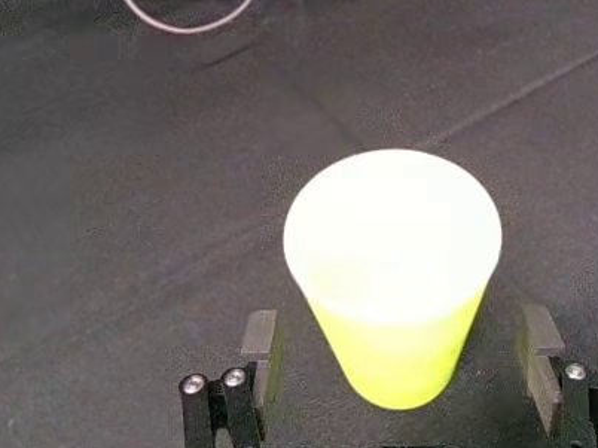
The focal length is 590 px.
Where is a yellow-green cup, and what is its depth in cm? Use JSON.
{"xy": [393, 234], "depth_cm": 19.1}
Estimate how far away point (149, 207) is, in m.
0.295
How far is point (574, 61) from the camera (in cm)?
35.7
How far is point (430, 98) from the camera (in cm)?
34.1
